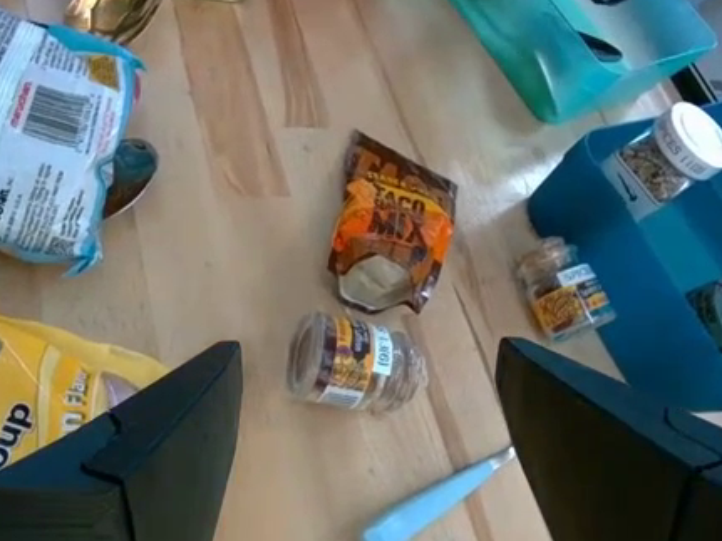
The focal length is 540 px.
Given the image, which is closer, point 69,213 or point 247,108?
point 69,213

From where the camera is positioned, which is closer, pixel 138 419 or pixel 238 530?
pixel 138 419

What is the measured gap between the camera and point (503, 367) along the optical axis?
10.6 centimetres

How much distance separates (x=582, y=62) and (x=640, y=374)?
0.718 feet

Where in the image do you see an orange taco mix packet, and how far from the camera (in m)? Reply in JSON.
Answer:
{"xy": [382, 221], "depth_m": 0.306}

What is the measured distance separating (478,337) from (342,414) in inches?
3.97

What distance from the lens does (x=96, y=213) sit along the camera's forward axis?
227mm

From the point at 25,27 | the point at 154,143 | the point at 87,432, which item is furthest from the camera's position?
the point at 154,143

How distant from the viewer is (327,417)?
0.265 metres

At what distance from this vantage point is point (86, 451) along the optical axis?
62 millimetres

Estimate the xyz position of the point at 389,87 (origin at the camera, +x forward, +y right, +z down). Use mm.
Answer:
(388, 20, -129)

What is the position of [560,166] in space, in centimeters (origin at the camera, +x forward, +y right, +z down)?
(35.2, 12.5, -6.6)

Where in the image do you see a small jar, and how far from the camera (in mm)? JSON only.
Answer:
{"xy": [355, 362], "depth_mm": 240}

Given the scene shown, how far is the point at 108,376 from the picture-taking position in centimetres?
20.3

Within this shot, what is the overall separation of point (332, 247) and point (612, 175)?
6.85 inches

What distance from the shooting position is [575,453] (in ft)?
0.265

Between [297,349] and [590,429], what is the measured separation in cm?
19.5

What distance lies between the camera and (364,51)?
393 millimetres

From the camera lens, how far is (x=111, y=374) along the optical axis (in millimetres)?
205

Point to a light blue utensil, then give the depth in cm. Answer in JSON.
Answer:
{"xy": [443, 501], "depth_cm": 26.2}
